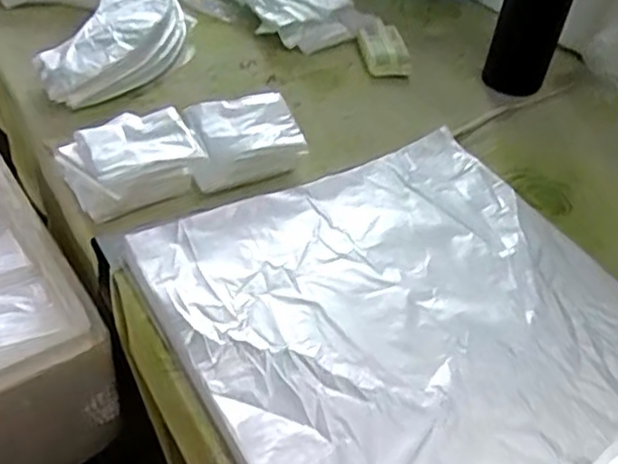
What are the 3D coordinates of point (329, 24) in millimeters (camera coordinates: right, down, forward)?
(23, -231, 740)

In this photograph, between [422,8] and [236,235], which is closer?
[236,235]

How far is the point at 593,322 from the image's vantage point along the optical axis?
451 mm

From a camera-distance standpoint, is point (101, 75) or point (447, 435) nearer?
point (447, 435)

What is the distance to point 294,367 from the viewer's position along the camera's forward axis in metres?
0.409

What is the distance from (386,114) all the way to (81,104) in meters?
0.294

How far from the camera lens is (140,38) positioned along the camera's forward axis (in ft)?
2.183

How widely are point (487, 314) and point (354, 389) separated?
111 mm

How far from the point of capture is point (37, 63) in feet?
2.091

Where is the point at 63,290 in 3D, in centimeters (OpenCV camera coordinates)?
(-19.6, 4.7, 53.1)

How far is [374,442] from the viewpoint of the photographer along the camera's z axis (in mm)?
375

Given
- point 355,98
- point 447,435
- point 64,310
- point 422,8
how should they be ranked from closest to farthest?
1. point 447,435
2. point 64,310
3. point 355,98
4. point 422,8

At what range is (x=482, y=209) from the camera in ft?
1.753

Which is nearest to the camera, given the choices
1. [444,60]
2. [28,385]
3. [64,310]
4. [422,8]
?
[28,385]

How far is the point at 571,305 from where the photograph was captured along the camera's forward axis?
18.11 inches

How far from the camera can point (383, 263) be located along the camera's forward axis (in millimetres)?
482

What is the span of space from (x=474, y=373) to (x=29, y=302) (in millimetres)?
341

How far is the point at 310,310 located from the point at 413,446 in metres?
0.116

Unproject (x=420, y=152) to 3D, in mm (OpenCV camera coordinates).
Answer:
(99, -70, 587)

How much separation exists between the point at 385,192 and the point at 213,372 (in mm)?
218

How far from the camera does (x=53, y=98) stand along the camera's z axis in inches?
24.42

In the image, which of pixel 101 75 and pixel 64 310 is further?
pixel 101 75

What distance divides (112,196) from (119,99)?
18.2cm
